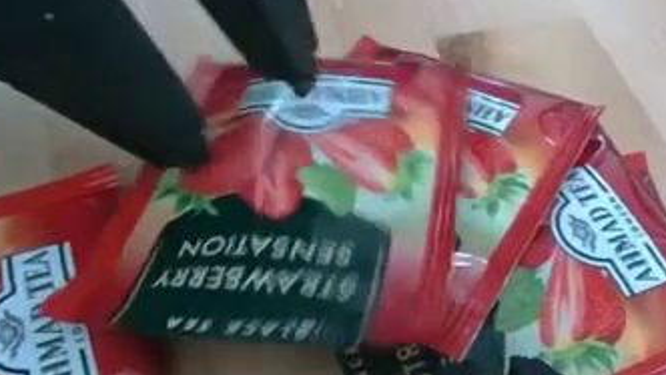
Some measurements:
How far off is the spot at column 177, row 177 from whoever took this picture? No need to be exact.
13 cm

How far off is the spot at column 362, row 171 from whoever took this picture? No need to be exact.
13 cm

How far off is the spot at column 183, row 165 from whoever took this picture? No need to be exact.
13 cm

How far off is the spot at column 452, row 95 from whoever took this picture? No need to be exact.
14 cm

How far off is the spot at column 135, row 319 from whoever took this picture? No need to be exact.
12 cm

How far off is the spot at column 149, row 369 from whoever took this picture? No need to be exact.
12 cm

